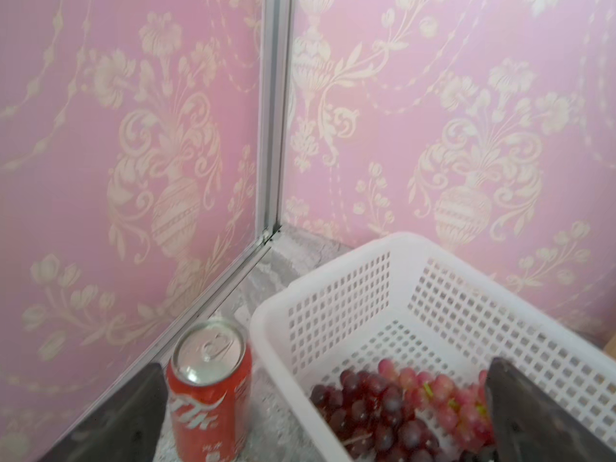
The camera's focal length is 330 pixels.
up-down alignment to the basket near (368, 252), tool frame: down: 6.2 inches
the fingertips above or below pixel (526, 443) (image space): above
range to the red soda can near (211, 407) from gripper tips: 7.5 inches
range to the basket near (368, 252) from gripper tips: 12.3 inches
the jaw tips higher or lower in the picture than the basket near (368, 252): lower
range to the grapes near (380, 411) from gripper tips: 9.5 inches
